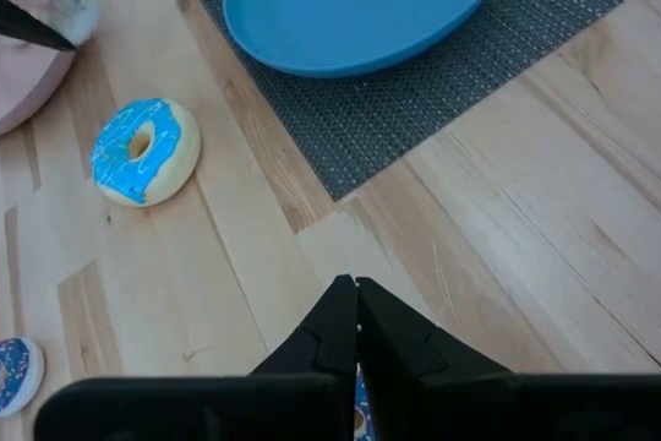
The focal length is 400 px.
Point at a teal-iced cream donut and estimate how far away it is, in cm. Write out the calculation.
Location: (147, 145)
Edge pixels: (107, 196), (185, 109)
Size in pixels = √((185 − 107)² + (196 − 109)²) = 117 px
Real size ≈ 8.0 cm
Depth = focal length × real size ÷ size in pixels = 400 × 8.0 ÷ 117 = 27.4 cm
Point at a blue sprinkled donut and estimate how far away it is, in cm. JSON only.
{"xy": [9, 373], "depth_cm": 25.8}
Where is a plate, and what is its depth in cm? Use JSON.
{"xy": [321, 38], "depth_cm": 27.7}
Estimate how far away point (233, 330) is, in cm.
23.1
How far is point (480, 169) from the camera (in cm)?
21.5
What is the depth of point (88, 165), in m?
0.33
